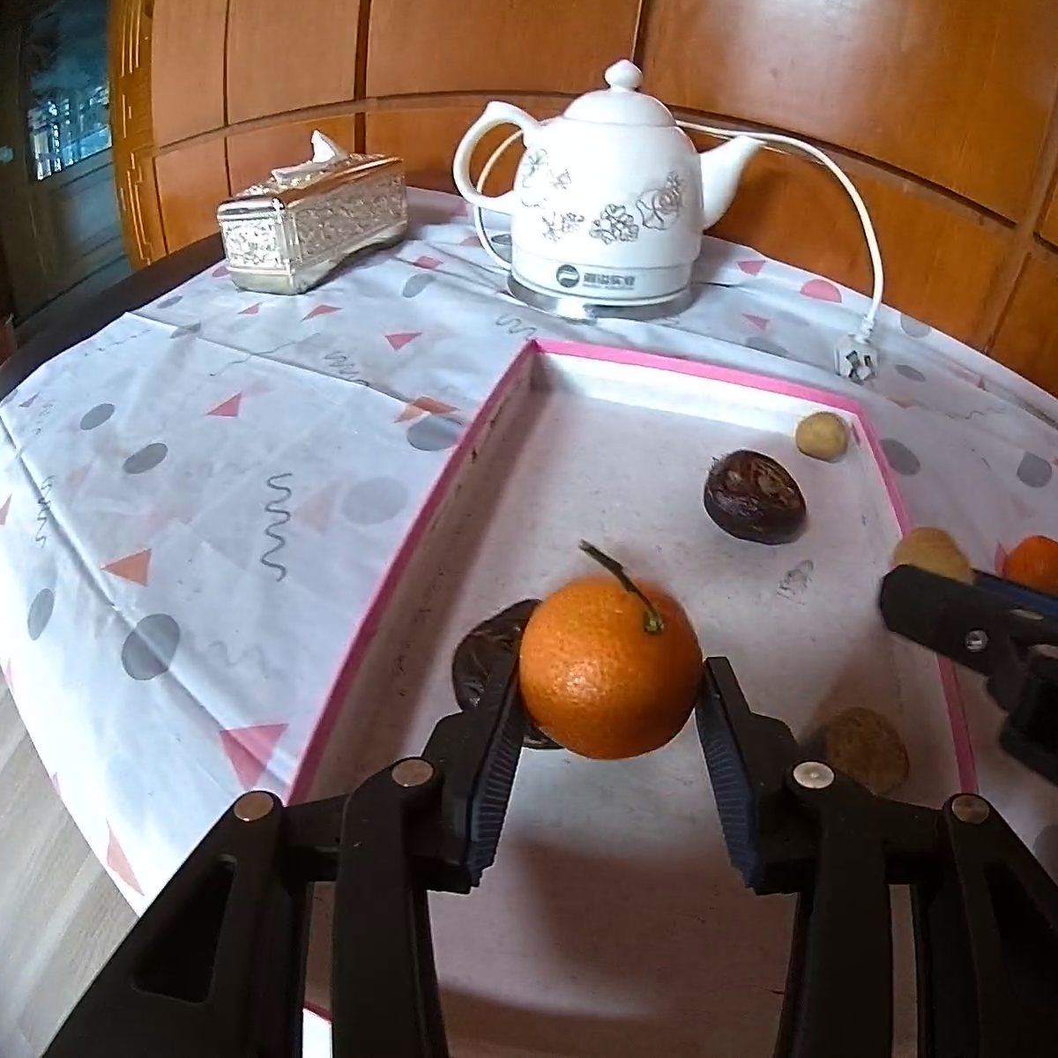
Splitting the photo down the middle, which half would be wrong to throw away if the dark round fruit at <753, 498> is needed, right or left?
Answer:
right
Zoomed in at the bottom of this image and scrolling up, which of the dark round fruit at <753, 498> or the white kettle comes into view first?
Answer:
the dark round fruit
